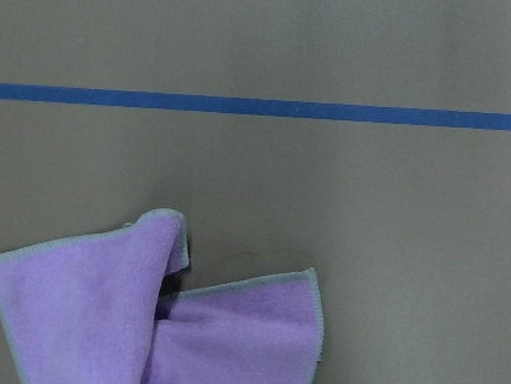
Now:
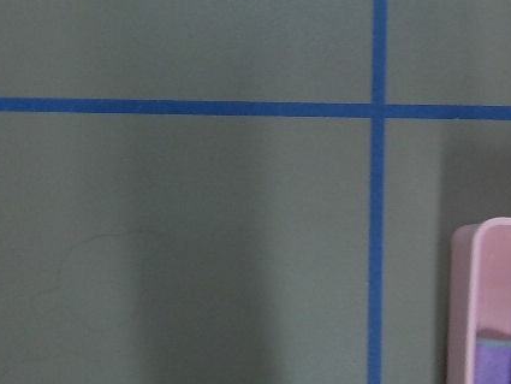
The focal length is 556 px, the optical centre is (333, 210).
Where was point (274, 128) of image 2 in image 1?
[449, 140]
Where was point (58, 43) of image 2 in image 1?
[205, 31]
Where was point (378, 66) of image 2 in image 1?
out of view
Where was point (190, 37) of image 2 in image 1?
[357, 30]
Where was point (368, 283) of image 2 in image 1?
out of view
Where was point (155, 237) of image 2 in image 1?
[304, 258]
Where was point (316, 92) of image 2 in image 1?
[501, 100]
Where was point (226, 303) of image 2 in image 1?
[380, 338]
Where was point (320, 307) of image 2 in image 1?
[488, 349]
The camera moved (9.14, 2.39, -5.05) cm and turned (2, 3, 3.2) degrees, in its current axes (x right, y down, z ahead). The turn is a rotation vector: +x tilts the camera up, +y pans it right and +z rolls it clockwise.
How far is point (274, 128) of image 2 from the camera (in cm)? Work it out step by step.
In image 1: (449, 140)
Lens distortion: small
Without the rotation = (449, 140) rotated by (-2, -3, -3.2) degrees = (415, 155)
Shift in x = 415 - 274 = 141 px
Pixels from centre = 415 - 333 = 82 px
Depth = (focal length * move right - pixels from centre * move ahead) / shift = (556 * 9.14 - 82 * (-5.05)) / 141 = (5081.84 - (-414.1)) / 141 = 5495.94 / 141 = 39.0 cm
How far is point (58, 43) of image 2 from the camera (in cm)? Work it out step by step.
In image 1: (205, 31)
Lens distortion: small
Without the rotation = (205, 31) rotated by (-2, -3, -3.2) degrees = (166, 58)
Shift in x = 166 - 58 = 108 px
Pixels from centre = 166 - 333 = -167 px
Depth = (focal length * move right - pixels from centre * move ahead) / shift = (556 * 9.14 - (-167) * (-5.05)) / 108 = (5081.84 - 843.35) / 108 = 4238.49 / 108 = 39.2 cm
